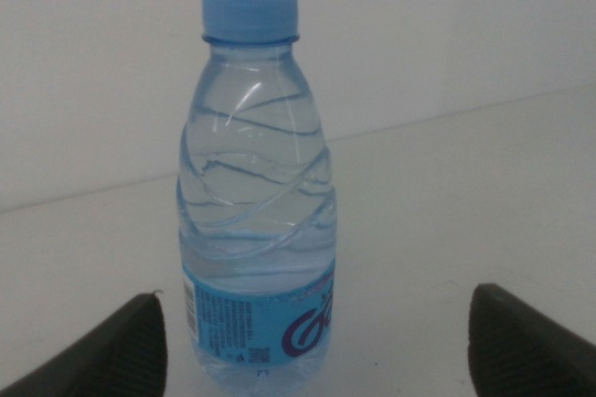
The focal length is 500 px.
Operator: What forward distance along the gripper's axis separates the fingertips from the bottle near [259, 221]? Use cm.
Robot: 6.6
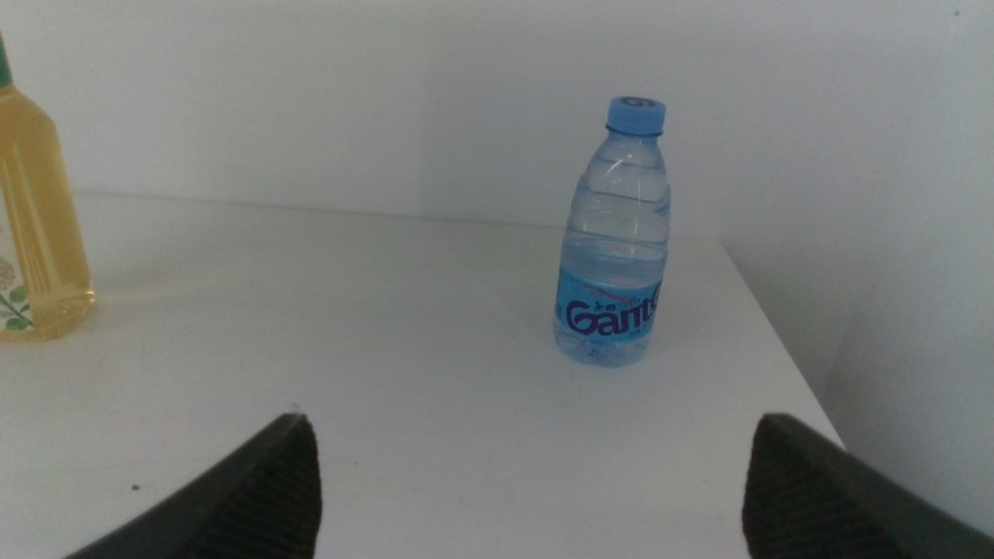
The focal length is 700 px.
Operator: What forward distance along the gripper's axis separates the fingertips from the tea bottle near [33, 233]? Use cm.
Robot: 27.9
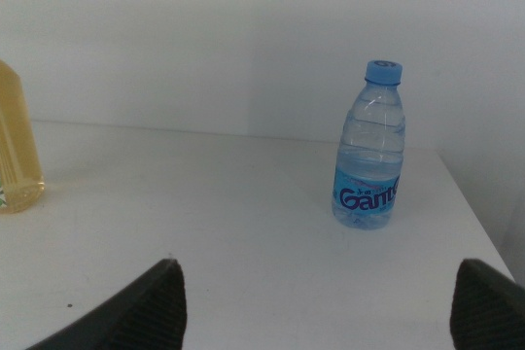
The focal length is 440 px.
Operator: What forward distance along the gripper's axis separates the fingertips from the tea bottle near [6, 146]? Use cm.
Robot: 27.9
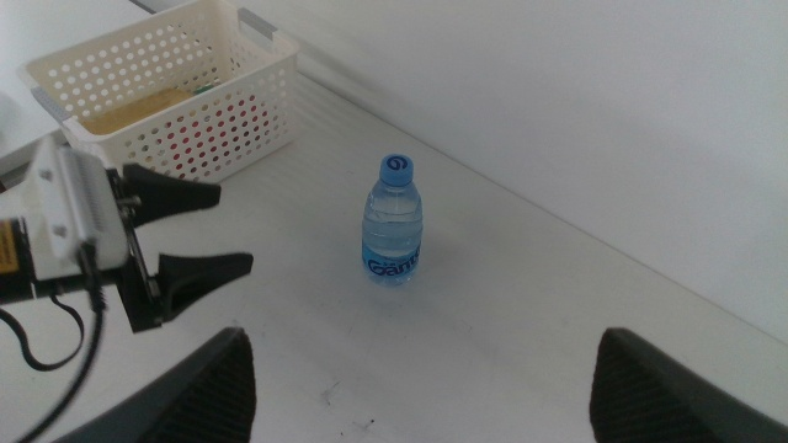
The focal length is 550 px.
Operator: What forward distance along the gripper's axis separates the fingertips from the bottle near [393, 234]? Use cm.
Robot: 42.2
